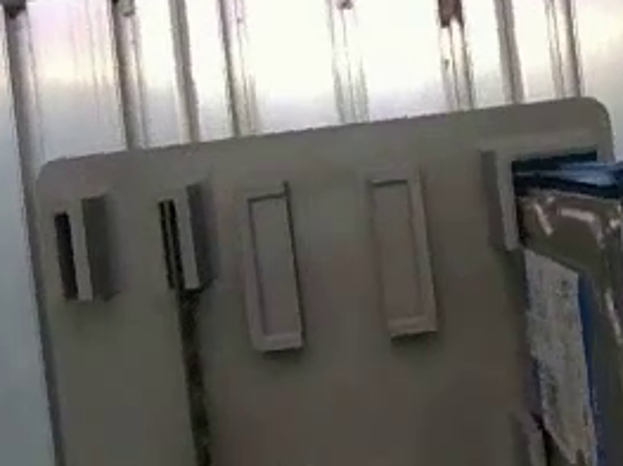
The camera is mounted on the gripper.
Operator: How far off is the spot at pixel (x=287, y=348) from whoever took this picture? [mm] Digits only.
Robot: 337
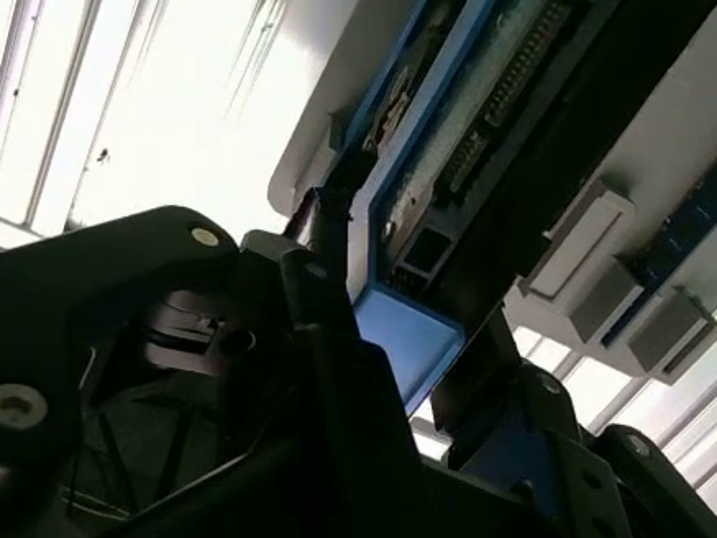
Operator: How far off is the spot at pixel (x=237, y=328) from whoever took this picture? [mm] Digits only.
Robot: 106
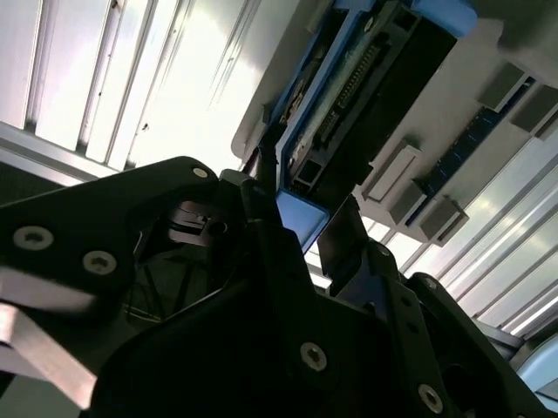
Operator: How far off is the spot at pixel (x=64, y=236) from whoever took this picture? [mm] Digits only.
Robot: 65
